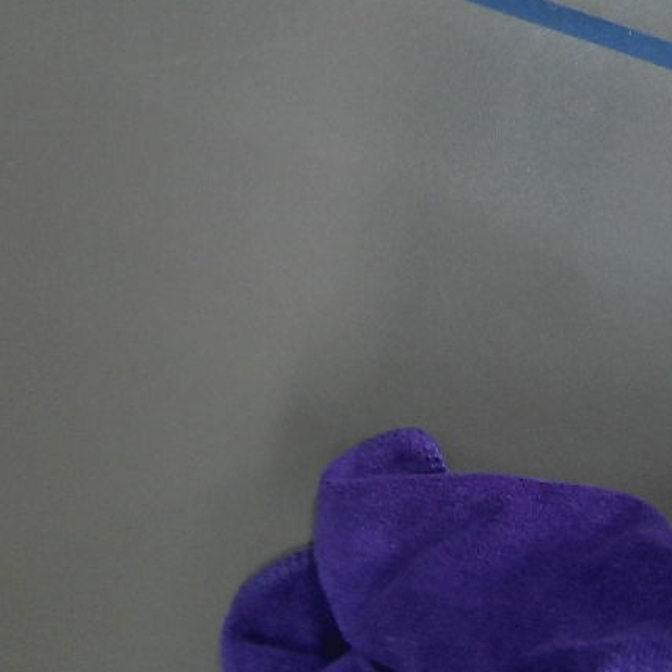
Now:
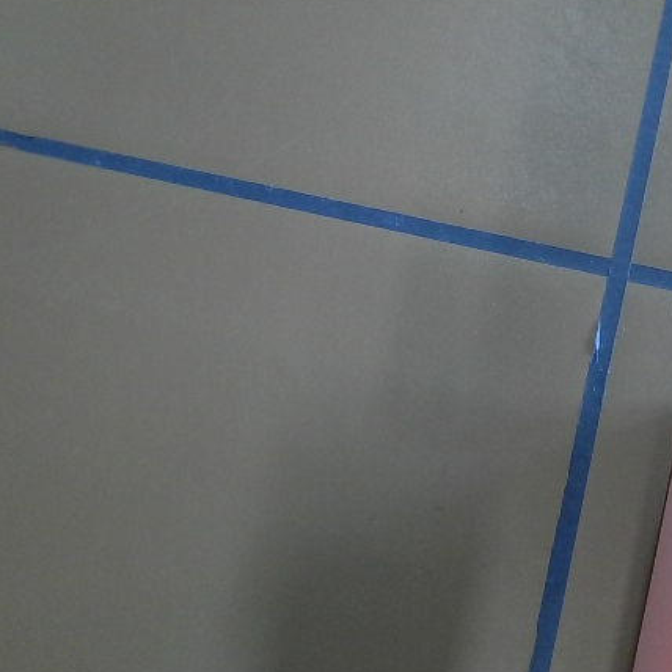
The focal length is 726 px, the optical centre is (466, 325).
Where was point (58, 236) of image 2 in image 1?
[235, 36]
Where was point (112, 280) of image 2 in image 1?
[316, 111]
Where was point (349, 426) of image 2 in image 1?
[663, 360]
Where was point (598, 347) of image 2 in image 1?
out of view
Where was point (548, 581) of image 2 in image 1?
out of view
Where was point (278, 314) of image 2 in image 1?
[564, 189]
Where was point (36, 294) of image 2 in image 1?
[200, 119]
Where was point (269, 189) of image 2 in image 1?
[553, 4]
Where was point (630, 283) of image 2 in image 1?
out of view
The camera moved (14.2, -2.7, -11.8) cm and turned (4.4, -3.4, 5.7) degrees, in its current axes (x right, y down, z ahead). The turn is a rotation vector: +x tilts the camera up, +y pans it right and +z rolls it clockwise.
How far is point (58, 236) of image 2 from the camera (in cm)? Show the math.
Match in image 1: (235, 36)
Lens distortion: small
Without the rotation = (235, 36) rotated by (-4.4, 3.4, -5.7) degrees = (263, 124)
Parallax in x = 263 - 58 = 205 px
Pixels from centre = 263 - 466 = -203 px
Depth = (focal length * move right - pixels from centre * move ahead) / parallax = (726 * 14.2 - (-203) * (-11.8)) / 205 = (10309.2 - 2395.4) / 205 = 7913.8 / 205 = 38.6 cm
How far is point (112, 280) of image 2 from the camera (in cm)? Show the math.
Match in image 1: (316, 111)
Lens distortion: small
Without the rotation = (316, 111) rotated by (-4.4, 3.4, -5.7) degrees = (346, 186)
Parallax in x = 346 - 112 = 234 px
Pixels from centre = 346 - 466 = -120 px
Depth = (focal length * move right - pixels from centre * move ahead) / parallax = (726 * 14.2 - (-120) * (-11.8)) / 234 = (10309.2 - 1416) / 234 = 8893.2 / 234 = 38.0 cm
